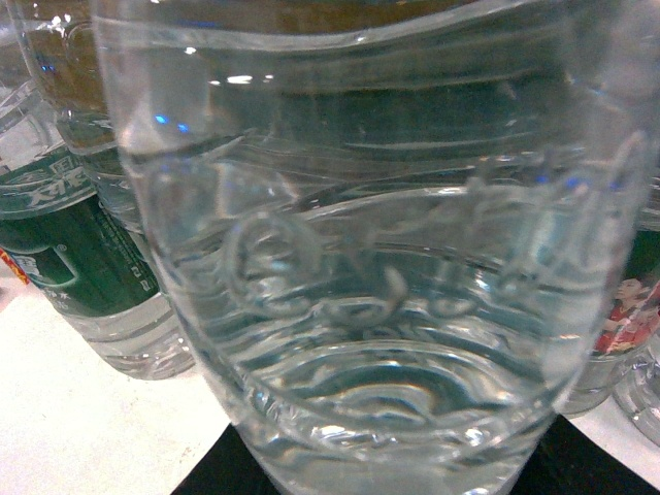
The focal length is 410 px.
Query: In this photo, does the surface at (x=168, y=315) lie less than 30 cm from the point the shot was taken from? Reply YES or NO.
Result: YES
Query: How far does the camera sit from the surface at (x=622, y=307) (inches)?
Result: ~5 in
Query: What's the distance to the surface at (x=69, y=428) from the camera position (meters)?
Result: ~0.21 m
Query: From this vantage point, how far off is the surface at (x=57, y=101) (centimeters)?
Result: ~12 cm
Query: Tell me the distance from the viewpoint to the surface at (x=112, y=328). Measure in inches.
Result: ~7 in
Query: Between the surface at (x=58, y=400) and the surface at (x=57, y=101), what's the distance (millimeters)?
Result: ~176 mm
